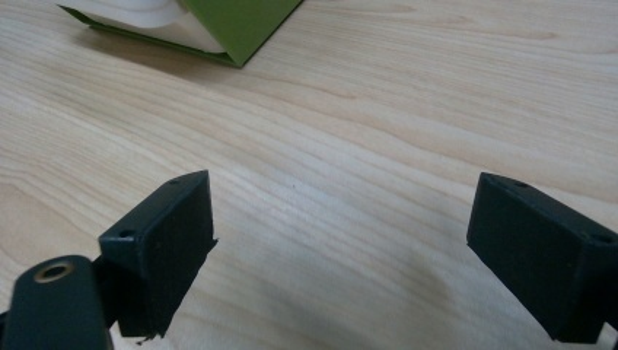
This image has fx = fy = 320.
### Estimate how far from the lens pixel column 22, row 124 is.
approximately 174 millimetres

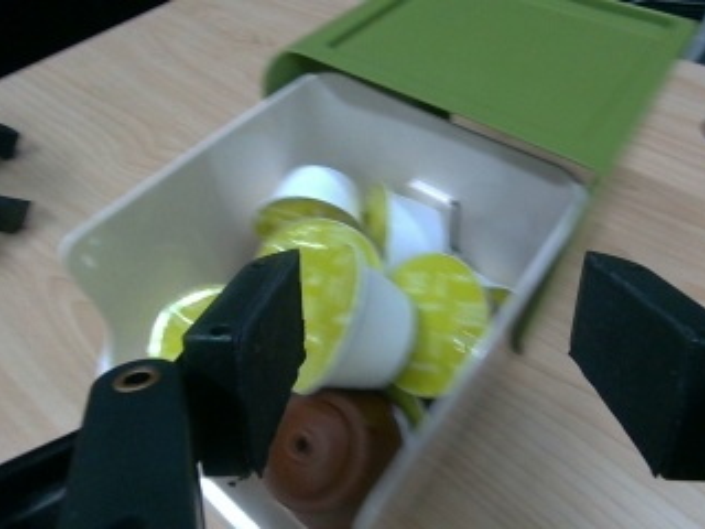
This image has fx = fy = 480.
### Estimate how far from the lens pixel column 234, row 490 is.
approximately 172 millimetres

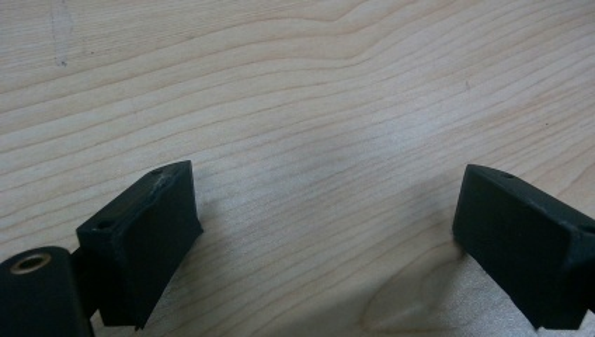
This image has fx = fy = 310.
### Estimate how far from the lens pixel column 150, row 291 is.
approximately 68 millimetres

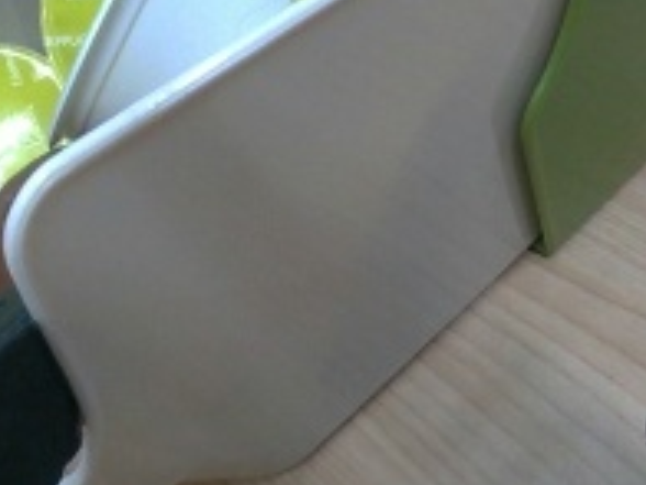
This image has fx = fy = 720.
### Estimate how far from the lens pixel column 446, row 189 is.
approximately 141 millimetres

